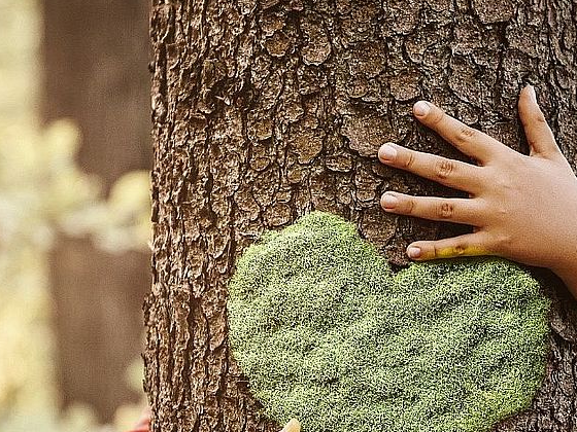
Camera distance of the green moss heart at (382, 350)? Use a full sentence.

The green moss heart at (382, 350) appears at a camera distance of 74.3 cm.

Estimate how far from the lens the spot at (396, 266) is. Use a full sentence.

Measured from the camera, the spot at (396, 266) is 75.0 cm away.

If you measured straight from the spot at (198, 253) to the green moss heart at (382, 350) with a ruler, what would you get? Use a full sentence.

A string stretched from the spot at (198, 253) to the green moss heart at (382, 350) would measure 13.7 cm.

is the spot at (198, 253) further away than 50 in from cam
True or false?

false

